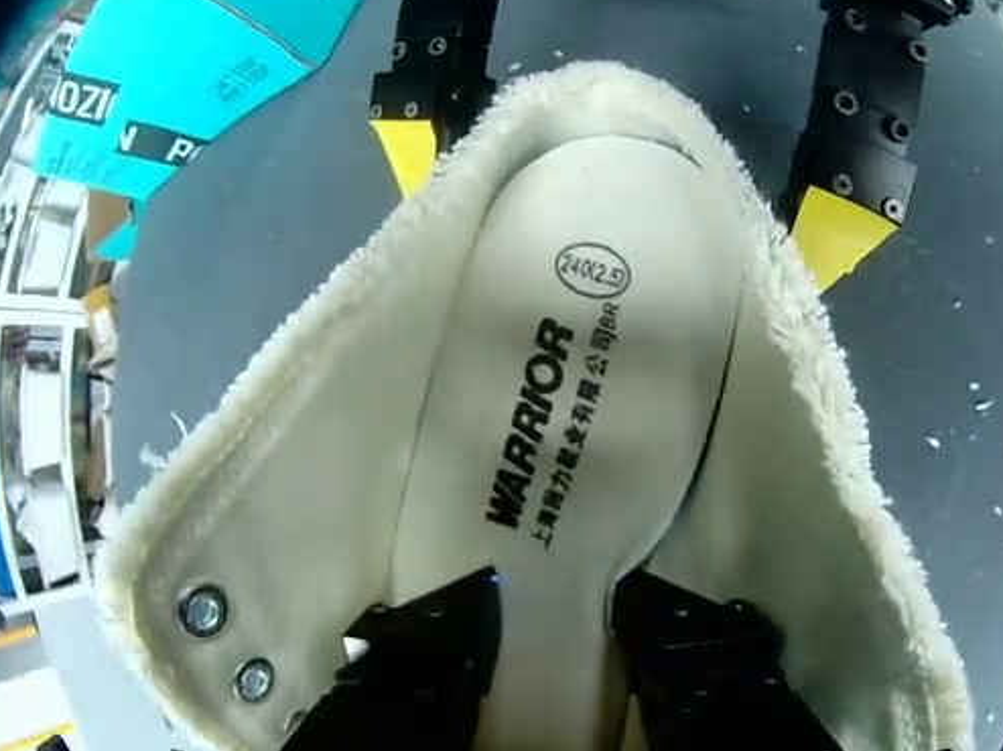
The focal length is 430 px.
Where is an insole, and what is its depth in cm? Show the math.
Position in the image: (581, 358)
Endpoints: (419, 433), (677, 506)
Apparent span = √((677 - 419)² + (506 - 433)²) = 268 px
True span ≈ 6.4 cm
Distance from the camera = focal length × true span / apparent span = 430 × 6.4 / 268 = 10.3 cm
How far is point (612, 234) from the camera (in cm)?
8.9
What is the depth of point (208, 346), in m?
0.170
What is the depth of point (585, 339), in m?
0.094
